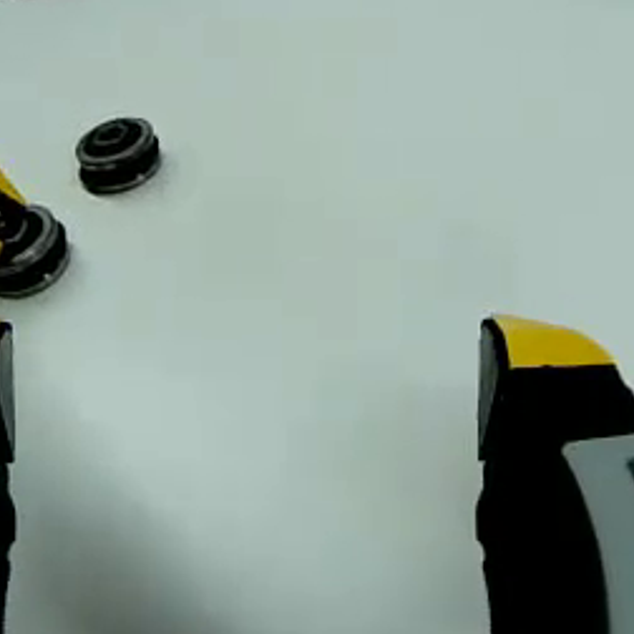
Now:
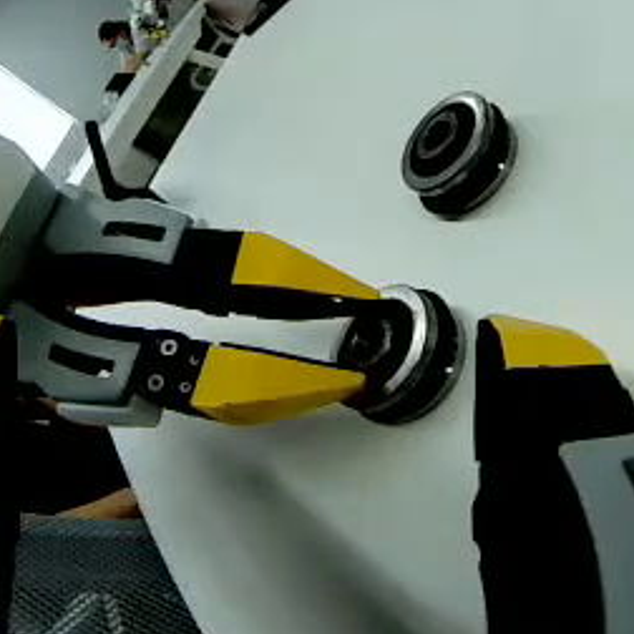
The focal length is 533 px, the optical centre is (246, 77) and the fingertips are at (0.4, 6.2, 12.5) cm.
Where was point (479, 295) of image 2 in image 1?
[84, 240]
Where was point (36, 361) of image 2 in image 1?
out of view
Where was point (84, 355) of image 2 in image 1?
out of view
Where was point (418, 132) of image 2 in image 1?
[101, 127]
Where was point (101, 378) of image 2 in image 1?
out of view
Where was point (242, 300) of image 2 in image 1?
out of view
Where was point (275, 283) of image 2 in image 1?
out of view
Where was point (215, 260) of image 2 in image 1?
out of view
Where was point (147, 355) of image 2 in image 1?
out of view
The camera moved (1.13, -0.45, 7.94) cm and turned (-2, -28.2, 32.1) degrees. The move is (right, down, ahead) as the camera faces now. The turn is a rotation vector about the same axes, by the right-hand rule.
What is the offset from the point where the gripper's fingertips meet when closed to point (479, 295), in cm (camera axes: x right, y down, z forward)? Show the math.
Same point in image 1: (84, 240)
Lens distortion: too large to triangulate
Depth by eye ≈ 14.0 cm
Right of the camera ≈ 7.0 cm
Down from the camera ≈ 6.6 cm
Offset = (right, down, depth) − fingertips = (7.0, 6.6, 14.0) − (0.4, 6.2, 12.5) = (6.6, 0.4, 1.5) cm
Between the fingers? no
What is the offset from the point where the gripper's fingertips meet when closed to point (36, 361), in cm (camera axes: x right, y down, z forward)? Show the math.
Same point in image 1: out of view, so can't triangulate
Depth by eye ≈ 14.9 cm
Right of the camera ≈ -7.0 cm
Down from the camera ≈ 9.4 cm
Offset = (right, down, depth) − fingertips = (-7.0, 9.4, 14.9) − (0.4, 6.2, 12.5) = (-7.4, 3.2, 2.4) cm
Between the fingers? no
